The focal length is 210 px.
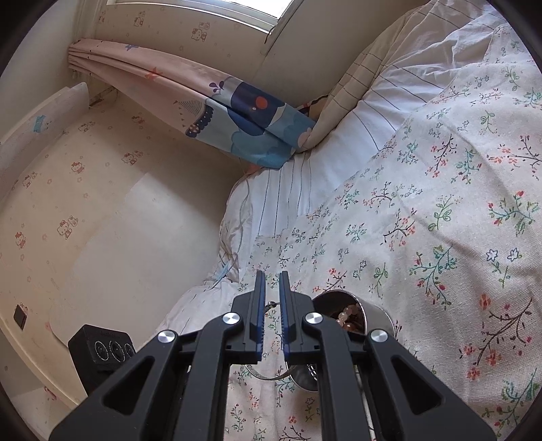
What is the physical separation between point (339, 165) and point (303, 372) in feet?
1.470

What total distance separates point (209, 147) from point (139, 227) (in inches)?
26.65

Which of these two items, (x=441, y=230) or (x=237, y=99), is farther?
(x=237, y=99)

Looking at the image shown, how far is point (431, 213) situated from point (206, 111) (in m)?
0.928

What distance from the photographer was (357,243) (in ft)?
0.821

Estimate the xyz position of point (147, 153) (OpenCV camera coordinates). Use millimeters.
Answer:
(-710, -426, 982)

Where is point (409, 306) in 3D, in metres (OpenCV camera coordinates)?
(0.111, 0.063, 0.134)

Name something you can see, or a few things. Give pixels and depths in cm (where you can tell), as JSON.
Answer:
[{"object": "bowl", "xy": [372, 312], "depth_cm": 14.5}, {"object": "black box", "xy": [101, 349]}, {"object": "bangle", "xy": [267, 375]}, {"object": "pale pink bead bracelet", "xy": [348, 313]}]

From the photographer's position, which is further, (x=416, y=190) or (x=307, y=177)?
(x=307, y=177)

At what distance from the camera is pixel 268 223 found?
0.650 meters

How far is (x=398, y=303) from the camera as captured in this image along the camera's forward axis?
5.88 inches

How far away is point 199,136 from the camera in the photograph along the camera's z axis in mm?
855

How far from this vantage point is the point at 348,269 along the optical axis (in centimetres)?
24.2

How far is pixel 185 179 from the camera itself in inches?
40.30

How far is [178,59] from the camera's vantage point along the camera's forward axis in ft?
2.211

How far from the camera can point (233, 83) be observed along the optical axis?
715 millimetres

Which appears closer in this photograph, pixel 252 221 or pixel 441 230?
pixel 441 230

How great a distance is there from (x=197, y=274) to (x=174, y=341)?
84.9 cm
